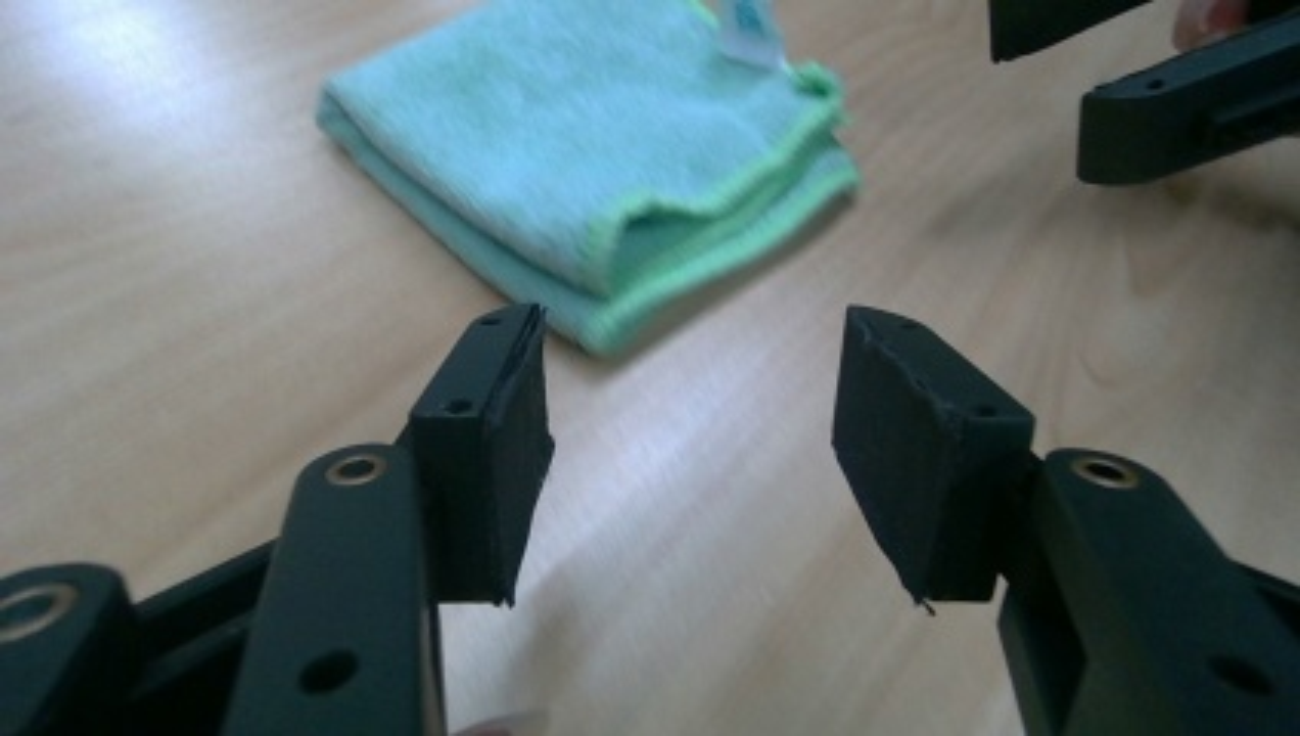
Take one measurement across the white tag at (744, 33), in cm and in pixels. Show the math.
True size ~ 1.8 cm
Endpoints: (722, 33), (777, 33)
Size in the image = 777 - 722 = 55 px
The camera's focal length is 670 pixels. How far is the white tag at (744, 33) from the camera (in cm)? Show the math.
Depth = focal length * true size / size in the image = 670 * 1.8 / 55 = 21.9 cm
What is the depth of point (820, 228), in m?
0.204
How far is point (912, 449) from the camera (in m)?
0.083
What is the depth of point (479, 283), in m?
0.180
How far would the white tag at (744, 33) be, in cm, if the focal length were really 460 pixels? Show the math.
Depth = focal length * true size / size in the image = 460 * 1.8 / 55 = 15.1 cm
